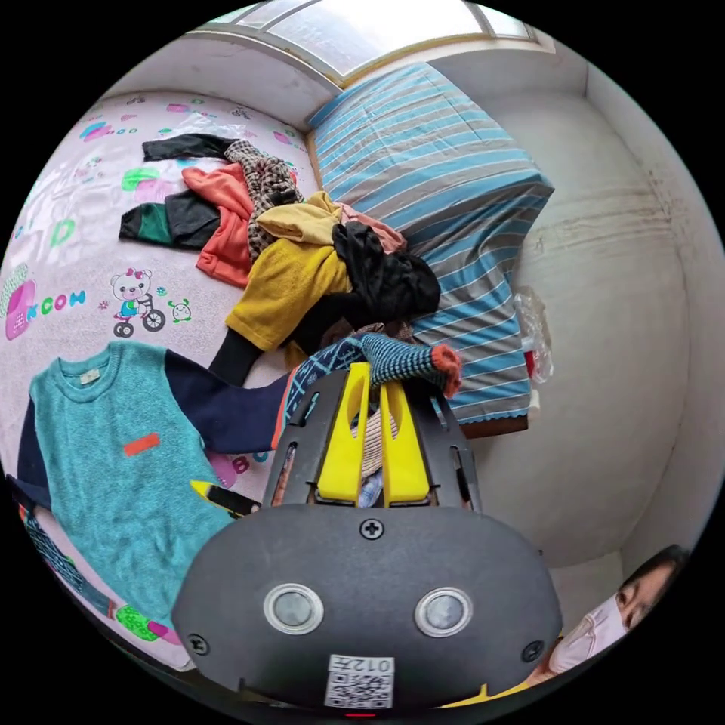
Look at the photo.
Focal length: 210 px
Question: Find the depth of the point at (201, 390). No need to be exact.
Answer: The point at (201, 390) sits about 38 cm away.

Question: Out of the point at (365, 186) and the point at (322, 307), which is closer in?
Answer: The point at (322, 307) is in front.

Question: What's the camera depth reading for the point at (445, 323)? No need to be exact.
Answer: About 93 cm from the camera.

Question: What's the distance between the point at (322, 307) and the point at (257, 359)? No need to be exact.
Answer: My estimate is 24 cm.

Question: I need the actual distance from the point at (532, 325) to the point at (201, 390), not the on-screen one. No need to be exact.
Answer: About 123 cm.

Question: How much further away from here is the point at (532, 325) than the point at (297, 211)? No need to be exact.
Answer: 31 cm.

